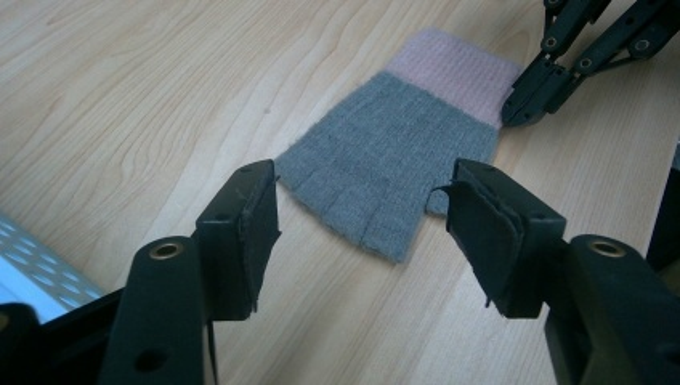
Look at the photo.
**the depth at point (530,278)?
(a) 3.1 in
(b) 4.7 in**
a

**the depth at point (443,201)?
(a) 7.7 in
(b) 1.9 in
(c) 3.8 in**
a

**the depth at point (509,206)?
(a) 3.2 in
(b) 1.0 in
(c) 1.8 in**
a

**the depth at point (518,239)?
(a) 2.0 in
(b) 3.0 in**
b

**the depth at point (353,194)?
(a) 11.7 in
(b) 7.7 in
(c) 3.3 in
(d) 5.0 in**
b

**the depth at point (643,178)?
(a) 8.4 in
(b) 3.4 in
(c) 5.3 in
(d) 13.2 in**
a

